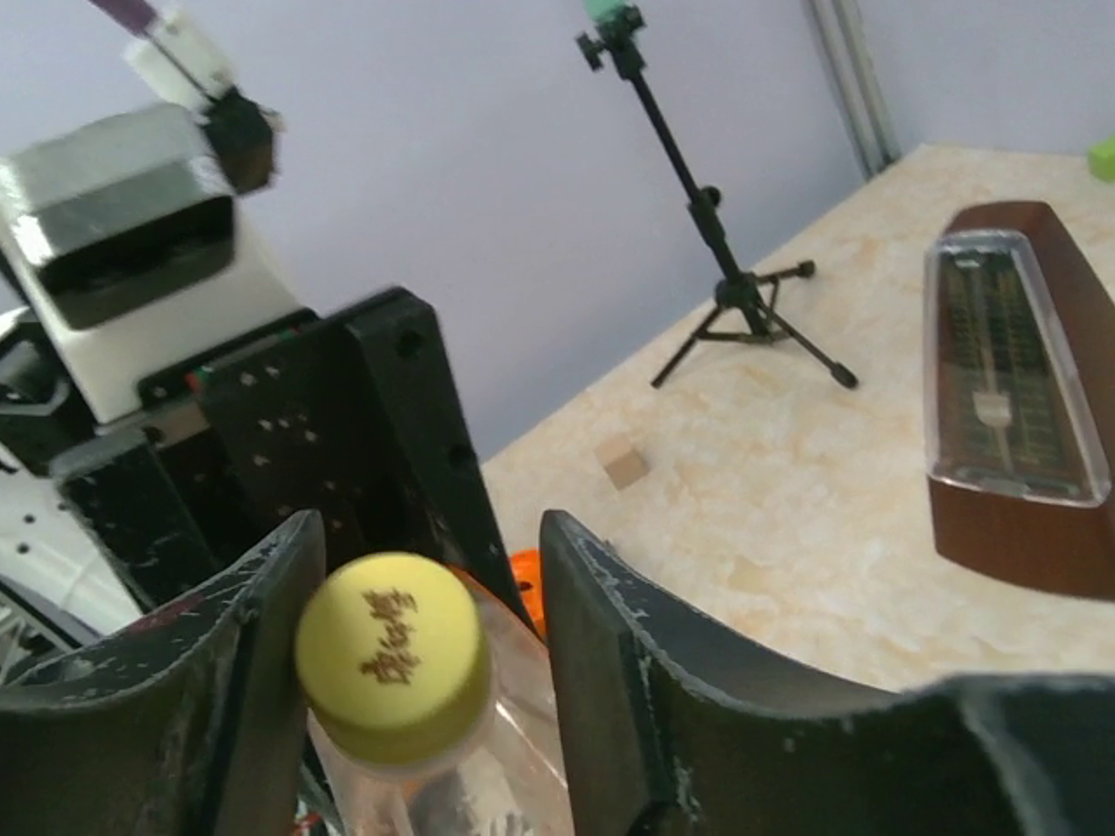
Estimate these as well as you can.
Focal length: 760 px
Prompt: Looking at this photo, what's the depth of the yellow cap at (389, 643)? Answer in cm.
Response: 11.1

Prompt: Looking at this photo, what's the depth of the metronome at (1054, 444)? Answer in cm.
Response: 35.3

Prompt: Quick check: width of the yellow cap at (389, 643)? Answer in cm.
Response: 2.8

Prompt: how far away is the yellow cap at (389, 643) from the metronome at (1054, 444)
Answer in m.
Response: 0.382

